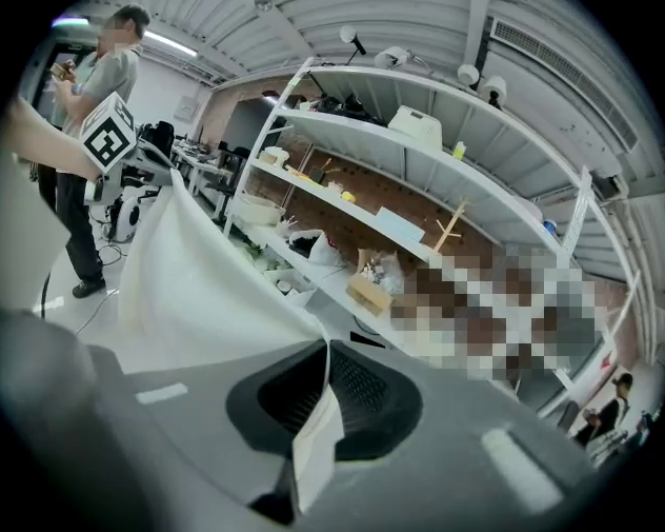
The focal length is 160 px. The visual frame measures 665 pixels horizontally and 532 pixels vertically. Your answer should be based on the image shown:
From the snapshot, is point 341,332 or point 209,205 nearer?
point 341,332

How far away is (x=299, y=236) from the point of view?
3.415 ft

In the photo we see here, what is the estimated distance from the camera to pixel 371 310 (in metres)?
0.788

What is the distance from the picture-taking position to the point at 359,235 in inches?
54.43

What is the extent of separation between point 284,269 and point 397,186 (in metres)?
1.129

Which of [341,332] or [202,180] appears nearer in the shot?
[341,332]

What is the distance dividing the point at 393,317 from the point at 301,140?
75.79 inches

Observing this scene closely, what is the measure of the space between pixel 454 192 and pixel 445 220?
0.362m

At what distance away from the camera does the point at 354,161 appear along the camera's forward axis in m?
1.245

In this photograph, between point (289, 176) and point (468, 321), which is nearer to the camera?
point (289, 176)

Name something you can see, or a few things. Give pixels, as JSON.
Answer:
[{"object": "garment", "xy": [196, 280]}]

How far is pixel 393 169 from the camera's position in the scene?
1027mm

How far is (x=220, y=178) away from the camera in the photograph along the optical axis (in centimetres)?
142.9

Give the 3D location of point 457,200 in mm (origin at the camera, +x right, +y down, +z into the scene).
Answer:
(800, -414, 822)

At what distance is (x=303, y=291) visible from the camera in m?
1.195

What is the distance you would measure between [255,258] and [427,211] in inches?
56.49

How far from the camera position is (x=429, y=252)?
0.615 meters

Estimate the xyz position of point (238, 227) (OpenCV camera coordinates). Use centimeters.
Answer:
(-132.7, -54.7, 201.0)
